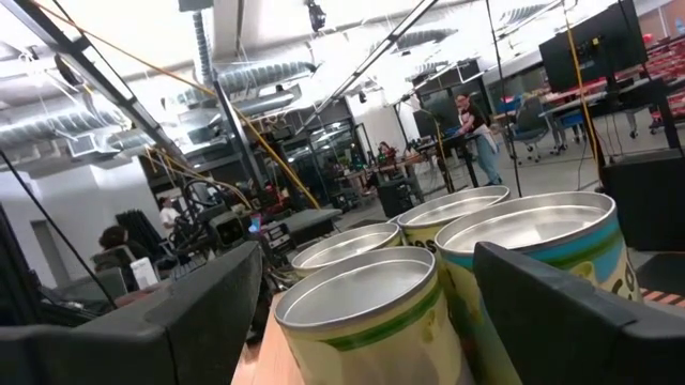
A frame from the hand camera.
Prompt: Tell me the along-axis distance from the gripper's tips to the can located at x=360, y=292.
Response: Approximately 32mm

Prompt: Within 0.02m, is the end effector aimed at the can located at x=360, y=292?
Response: No

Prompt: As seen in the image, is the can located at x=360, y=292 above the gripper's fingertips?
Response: No

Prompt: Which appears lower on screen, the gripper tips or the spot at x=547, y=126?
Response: The gripper tips

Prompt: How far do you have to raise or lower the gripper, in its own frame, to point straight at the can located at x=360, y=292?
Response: Down by 38mm

